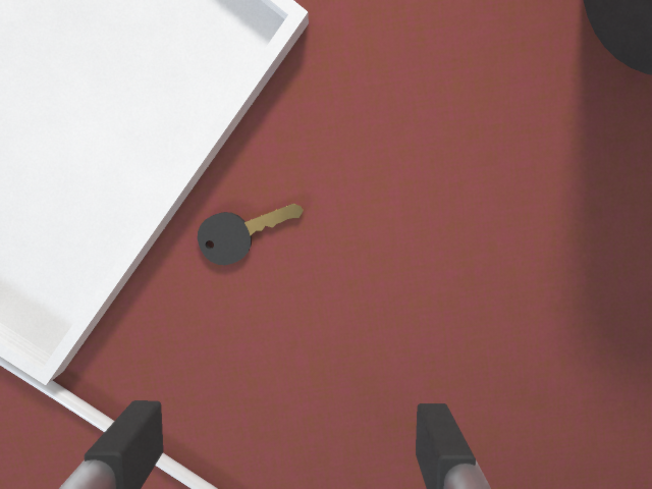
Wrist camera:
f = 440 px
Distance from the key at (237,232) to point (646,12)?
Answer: 0.184 m
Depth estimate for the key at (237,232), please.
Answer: 0.204 m
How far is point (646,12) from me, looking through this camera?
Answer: 0.166 m
